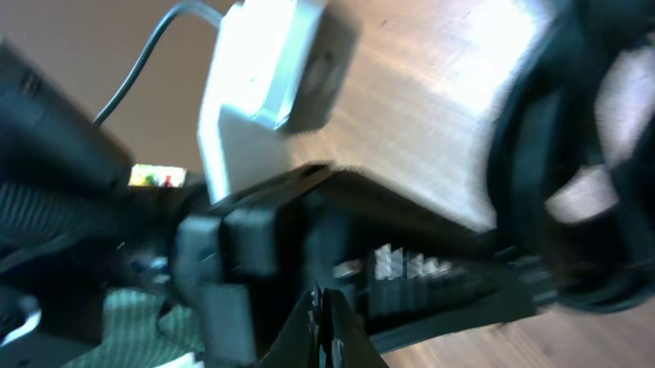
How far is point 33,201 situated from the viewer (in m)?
0.120

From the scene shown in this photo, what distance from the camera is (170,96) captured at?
714 millimetres

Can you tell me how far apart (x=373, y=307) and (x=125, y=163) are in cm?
12.1

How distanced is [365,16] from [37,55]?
1.939 ft

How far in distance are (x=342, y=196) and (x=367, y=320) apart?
43mm

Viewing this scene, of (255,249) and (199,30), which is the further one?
(199,30)

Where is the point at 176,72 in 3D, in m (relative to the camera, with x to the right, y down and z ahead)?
(-0.309, -0.233, 0.690)

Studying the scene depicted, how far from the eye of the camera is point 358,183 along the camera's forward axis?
0.129 metres

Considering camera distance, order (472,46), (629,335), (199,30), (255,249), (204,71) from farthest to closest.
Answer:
(204,71)
(199,30)
(472,46)
(629,335)
(255,249)

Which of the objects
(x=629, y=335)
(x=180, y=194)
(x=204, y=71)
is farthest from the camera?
(x=204, y=71)

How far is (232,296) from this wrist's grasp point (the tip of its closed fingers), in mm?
28

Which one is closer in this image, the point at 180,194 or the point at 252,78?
the point at 252,78

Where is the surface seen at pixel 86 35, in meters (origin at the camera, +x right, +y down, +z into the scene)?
(-0.434, -0.271, 0.600)

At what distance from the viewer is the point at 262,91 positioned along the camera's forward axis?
0.104 m

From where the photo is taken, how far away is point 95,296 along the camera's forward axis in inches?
6.24

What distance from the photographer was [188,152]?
2.657ft

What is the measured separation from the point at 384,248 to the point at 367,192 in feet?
0.079

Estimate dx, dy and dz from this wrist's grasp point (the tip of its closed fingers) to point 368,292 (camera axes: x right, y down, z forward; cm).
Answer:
(1.5, 0.3, 1.8)

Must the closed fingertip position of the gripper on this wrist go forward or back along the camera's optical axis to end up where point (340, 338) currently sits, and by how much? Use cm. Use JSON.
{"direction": "back", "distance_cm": 3.1}

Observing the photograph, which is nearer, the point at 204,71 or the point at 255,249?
the point at 255,249

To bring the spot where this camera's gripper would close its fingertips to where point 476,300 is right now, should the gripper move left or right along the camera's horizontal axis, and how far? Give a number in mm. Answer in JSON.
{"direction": "right", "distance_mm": 50}

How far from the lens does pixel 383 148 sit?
394 millimetres

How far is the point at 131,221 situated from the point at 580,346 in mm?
283

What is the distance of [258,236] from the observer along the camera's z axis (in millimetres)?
95

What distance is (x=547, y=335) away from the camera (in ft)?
0.778

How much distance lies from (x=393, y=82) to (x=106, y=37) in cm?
55.9

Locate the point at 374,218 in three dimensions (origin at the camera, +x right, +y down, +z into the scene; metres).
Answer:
(0.016, 0.011, 0.106)
